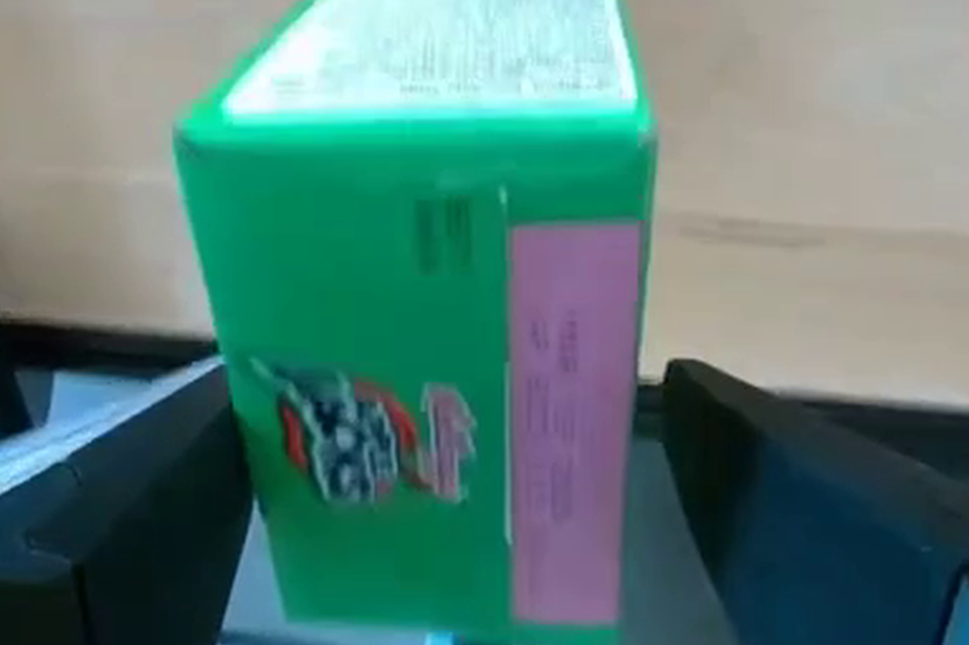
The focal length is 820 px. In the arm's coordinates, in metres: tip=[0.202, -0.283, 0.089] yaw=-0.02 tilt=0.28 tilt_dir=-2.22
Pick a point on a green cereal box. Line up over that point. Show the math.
Green cereal box: pixel (433, 276)
Where the gripper would land: (475, 400)
Offset right in the image: about -0.003 m
Offset up in the image: about 0.036 m
Image right, in the arm's axes = (cos(yaw), sin(yaw)) = (cos(-0.02), sin(-0.02)) = (1.000, -0.020)
Image up, in the arm's axes = (-sin(yaw), cos(yaw)) = (0.020, 1.000)
Move = offset right * image right + offset up * image up = -0.003 * (1.000, -0.020) + 0.036 * (0.020, 1.000) = (-0.002, 0.036) m
New position = tip + move = (0.202, -0.283) + (-0.002, 0.036) = (0.200, -0.247) m
Length of the move = sqrt((-0.002)^2 + 0.036^2) = 0.036 m
Already lined up (within 0.02 m)? 0.036 >= 0.02, so no
